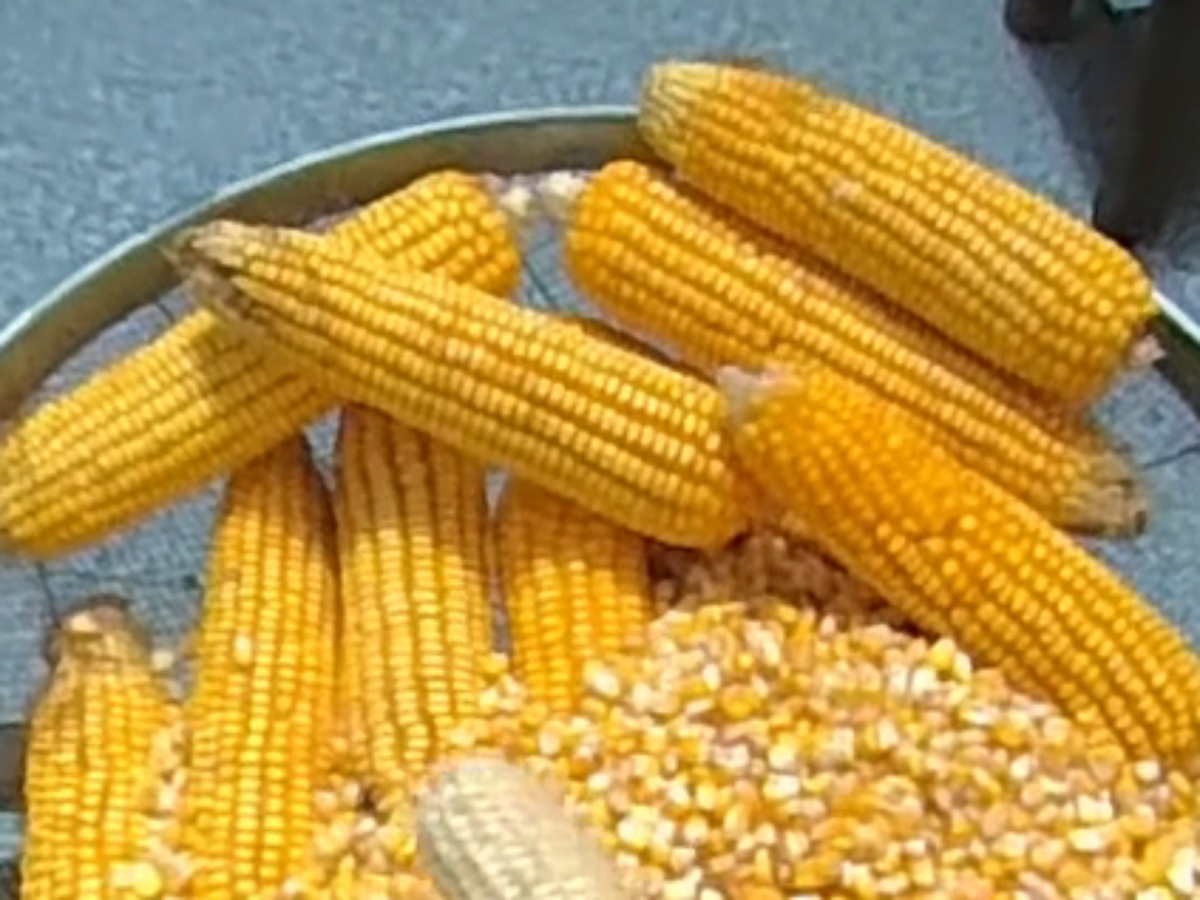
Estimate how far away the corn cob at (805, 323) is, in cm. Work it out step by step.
Edges: (571, 201), (1123, 534)
True span: about 23.3 cm
Span in pixels = sqrt((1123 - 571)^2 + (534 - 201)^2) = 645 px
Focal length: about 1590 px
Distance from the camera = focal length * true span / span in pixels = 1590 * 23.3 / 645 = 57.4 cm
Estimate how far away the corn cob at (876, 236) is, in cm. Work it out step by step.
Edges: (653, 66), (1136, 352)
True span: about 19.6 cm
Span in pixels = sqrt((1136 - 653)^2 + (352 - 66)^2) = 561 px
Distance from the camera = focal length * true span / span in pixels = 1590 * 19.6 / 561 = 55.6 cm
